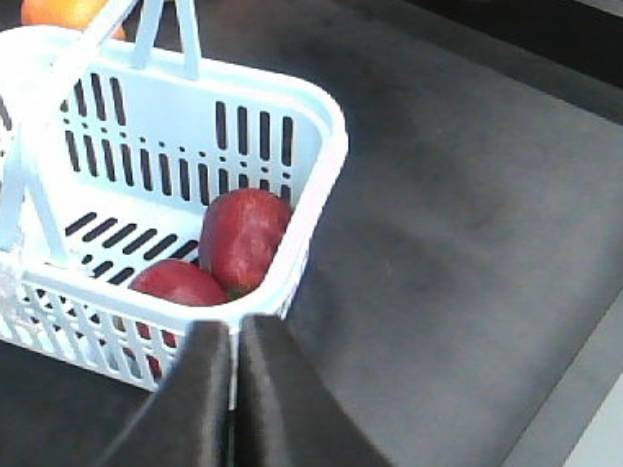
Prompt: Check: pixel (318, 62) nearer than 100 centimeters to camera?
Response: yes

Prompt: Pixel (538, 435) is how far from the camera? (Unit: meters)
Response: 0.462 meters

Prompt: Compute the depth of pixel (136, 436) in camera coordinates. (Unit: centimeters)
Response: 8.4 centimeters

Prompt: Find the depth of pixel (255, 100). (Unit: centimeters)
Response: 52.9 centimeters

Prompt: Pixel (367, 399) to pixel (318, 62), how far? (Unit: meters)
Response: 0.354 meters

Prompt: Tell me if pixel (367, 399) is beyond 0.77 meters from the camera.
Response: no

